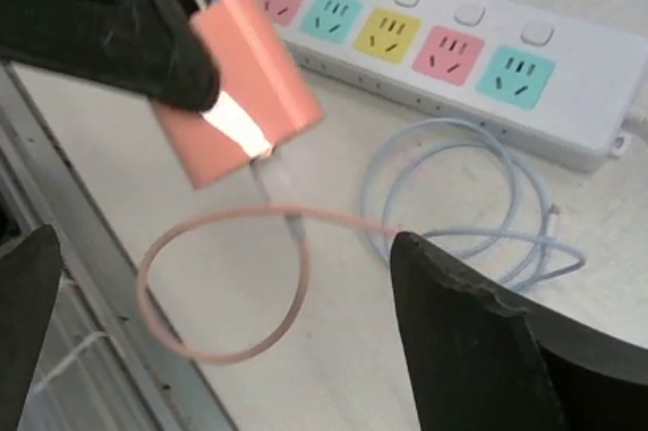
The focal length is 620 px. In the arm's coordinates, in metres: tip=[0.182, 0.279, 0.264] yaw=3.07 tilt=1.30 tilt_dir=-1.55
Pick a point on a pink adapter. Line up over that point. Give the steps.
Pink adapter: pixel (266, 104)
Going straight down, the gripper lands at: (380, 359)
Offset right in the image ≈ 0.009 m (measured in the arm's xy plane; from this camera angle, the point appears left of the landing spot)
Offset up in the image ≈ 0.041 m
Image right, in the arm's axes = (cos(yaw), sin(yaw)) = (cos(3.07), sin(3.07)) = (-0.997, 0.072)
Image up, in the arm's axes = (-sin(yaw), cos(yaw)) = (-0.072, -0.997)
Move = offset right × image right + offset up × image up = 0.009 × (-0.997, 0.072) + 0.041 × (-0.072, -0.997) = (-0.012, -0.040) m
Goal = tip + move = (0.182, 0.279) + (-0.012, -0.040) = (0.170, 0.239) m
Length of the move = √((-0.012)² + (-0.040)²) = 0.042 m
Lined up already (within 0.02 m)? 0.042 ≥ 0.02, so no
